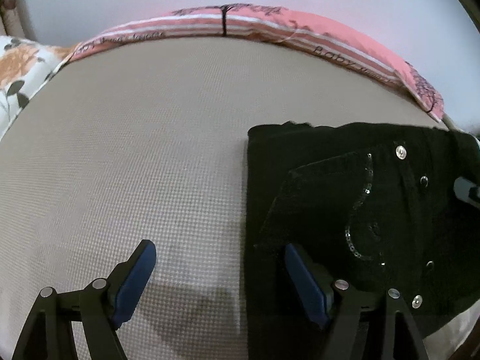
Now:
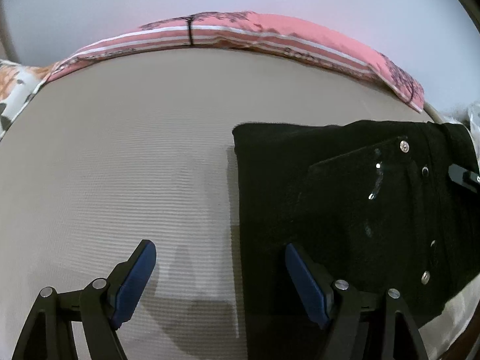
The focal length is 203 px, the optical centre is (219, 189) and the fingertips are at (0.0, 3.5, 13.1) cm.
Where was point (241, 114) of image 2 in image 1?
[270, 111]
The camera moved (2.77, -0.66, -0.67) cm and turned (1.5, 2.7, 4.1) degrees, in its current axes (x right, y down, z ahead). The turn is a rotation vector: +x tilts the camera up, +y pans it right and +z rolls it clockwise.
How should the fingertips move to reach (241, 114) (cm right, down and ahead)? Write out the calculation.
Match in image 1: (270, 111)
Lens distortion: too large to triangulate
Depth by eye: about 23.9 cm
Right of the camera: about 2.8 cm
Down from the camera: about -9.3 cm
From the fingertips = (right, down, depth) - fingertips = (2.8, -9.3, 23.9) - (0.0, 3.5, 13.1) = (2.8, -12.8, 10.8) cm
Between the fingers? no
